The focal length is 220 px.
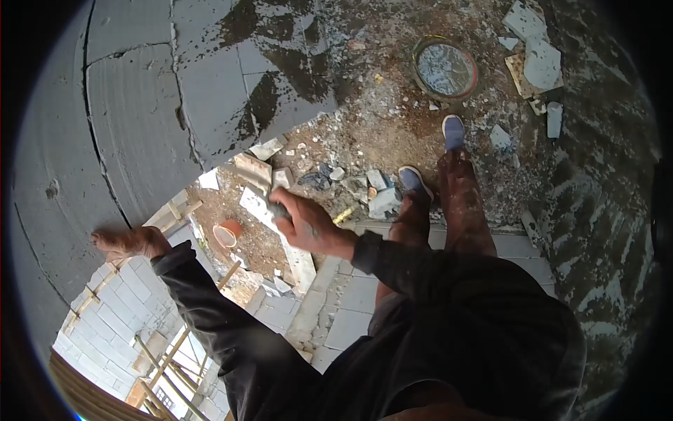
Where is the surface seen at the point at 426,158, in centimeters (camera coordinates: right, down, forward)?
(45.0, -28.5, 103.5)

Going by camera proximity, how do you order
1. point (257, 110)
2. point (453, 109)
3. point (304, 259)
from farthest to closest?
point (304, 259) > point (453, 109) > point (257, 110)

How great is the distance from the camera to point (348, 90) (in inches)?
38.03

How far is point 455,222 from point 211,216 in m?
2.106

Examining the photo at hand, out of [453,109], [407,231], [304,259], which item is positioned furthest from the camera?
[304,259]

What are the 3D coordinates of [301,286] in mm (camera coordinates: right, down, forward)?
(-336, 649, 1808)

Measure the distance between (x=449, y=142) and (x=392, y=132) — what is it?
1.006 feet

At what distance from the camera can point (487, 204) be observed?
106.3 cm

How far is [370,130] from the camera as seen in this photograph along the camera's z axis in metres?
1.062

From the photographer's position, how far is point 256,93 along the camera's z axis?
492 mm

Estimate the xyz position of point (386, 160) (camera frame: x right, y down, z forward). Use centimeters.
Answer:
(25.3, -28.4, 112.5)

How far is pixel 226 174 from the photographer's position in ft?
4.904

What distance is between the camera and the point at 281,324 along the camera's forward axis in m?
1.922

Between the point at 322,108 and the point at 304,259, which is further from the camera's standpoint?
the point at 304,259

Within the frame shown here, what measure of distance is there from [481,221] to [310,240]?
477 millimetres

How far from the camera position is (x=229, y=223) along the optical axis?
1.703 m

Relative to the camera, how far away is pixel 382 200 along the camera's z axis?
1216 millimetres

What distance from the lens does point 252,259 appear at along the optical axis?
6.695 feet

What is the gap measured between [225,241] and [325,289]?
1.236 m

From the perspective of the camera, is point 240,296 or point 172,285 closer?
point 172,285

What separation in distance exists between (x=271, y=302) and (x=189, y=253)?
2.164m

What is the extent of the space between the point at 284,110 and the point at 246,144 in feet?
0.684
